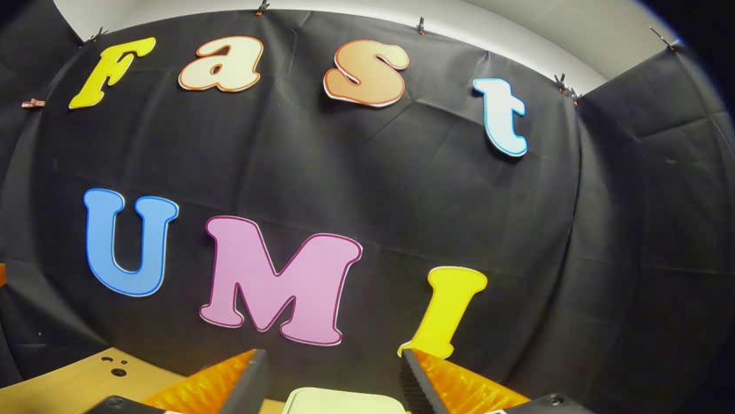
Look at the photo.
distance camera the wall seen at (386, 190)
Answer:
Approximately 612 millimetres.
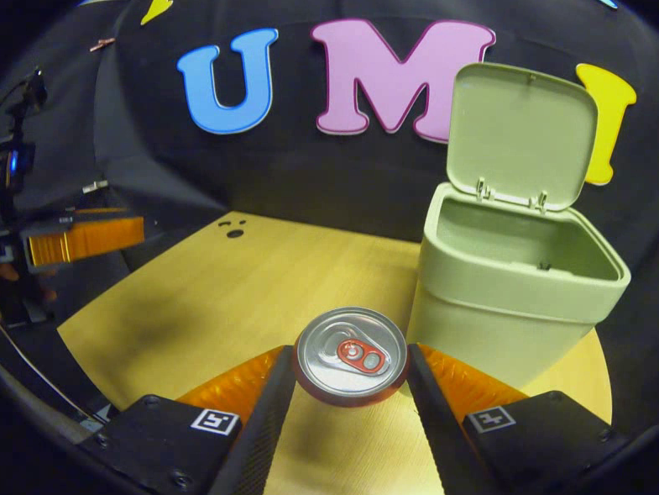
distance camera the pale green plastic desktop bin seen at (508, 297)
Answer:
Approximately 161 millimetres.
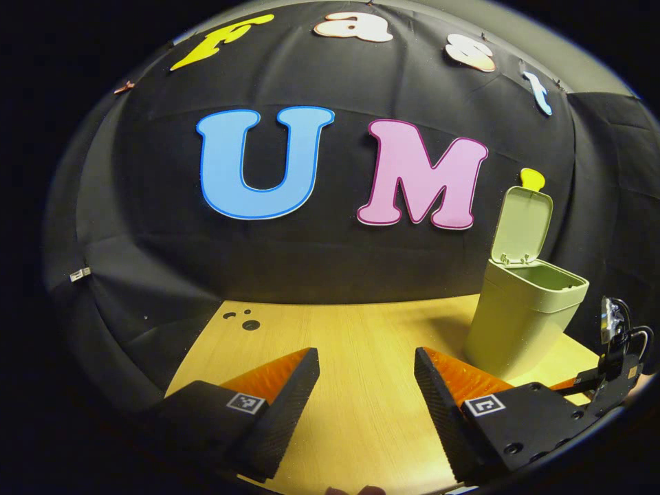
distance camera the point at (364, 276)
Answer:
Approximately 610 millimetres.
